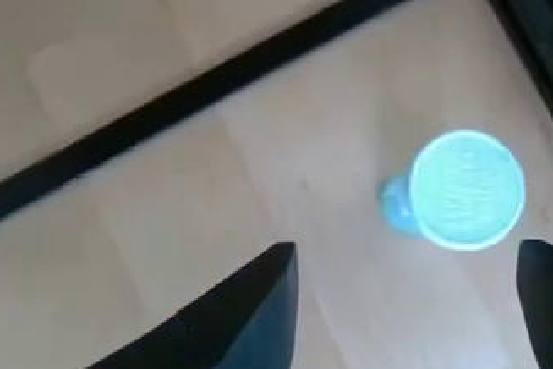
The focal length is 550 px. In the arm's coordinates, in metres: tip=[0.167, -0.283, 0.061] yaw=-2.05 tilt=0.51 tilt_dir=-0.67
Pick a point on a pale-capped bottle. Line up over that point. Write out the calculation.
Pale-capped bottle: pixel (462, 192)
Going straight down, the gripper lands at: (367, 266)
Offset right in the picture: about 0.013 m
Offset up in the picture: about 0.017 m
Picture right, in the arm's axes = (cos(yaw), sin(yaw)) = (cos(-2.05), sin(-2.05)) = (-0.461, -0.887)
Picture up, in the arm's axes = (-sin(yaw), cos(yaw)) = (0.887, -0.461)
Move = offset right * picture right + offset up * picture up = 0.013 * (-0.461, -0.887) + 0.017 * (0.887, -0.461) = (0.009, -0.019) m
Goal = tip + move = (0.167, -0.283) + (0.009, -0.019) = (0.176, -0.302) m
Length of the move = sqrt(0.009^2 + (-0.019)^2) = 0.021 m
Lined up before the move (within 0.02 m)? 0.021 >= 0.02, so no
